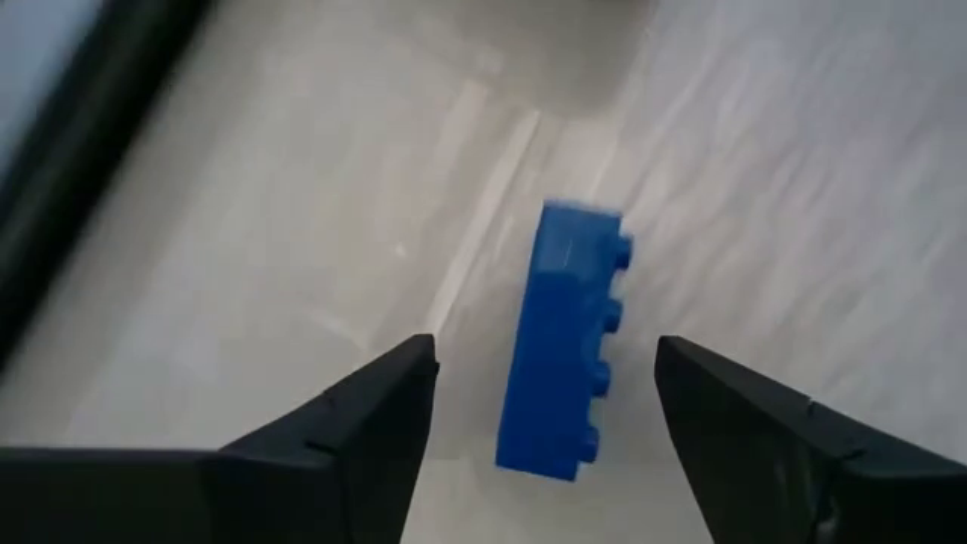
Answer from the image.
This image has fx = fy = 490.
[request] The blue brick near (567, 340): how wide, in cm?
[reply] 2.0 centimeters
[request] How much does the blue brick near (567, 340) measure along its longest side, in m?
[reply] 0.064 meters
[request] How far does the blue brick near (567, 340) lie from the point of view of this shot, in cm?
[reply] 11.5 centimeters
